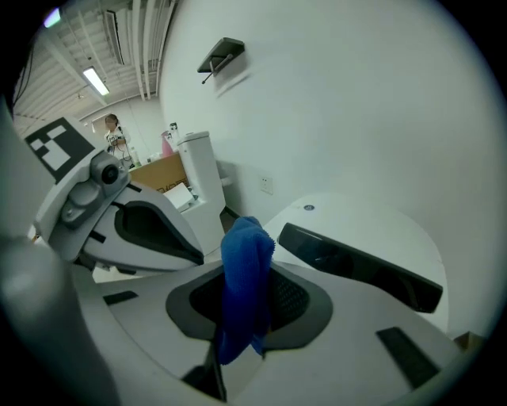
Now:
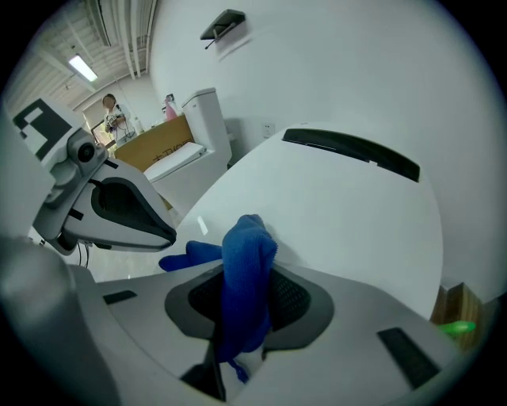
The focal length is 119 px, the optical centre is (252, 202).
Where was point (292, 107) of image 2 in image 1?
[294, 164]
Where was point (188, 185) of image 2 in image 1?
hidden
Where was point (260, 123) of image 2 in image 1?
[257, 174]
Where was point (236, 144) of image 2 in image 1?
[231, 191]
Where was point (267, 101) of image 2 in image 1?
[265, 152]
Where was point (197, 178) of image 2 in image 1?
hidden
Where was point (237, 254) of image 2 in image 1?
on the gripper
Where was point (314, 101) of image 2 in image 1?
[322, 161]
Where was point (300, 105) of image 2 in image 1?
[304, 162]
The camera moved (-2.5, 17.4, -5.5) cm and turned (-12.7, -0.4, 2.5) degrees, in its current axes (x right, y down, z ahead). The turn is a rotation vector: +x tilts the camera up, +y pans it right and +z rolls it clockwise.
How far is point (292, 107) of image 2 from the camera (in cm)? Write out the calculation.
In image 1: (294, 164)
Lens distortion: too large to triangulate
Estimated depth ≈ 41.2 cm
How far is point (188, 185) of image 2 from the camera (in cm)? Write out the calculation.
In image 1: hidden, so can't triangulate
Estimated depth ≈ 67.2 cm
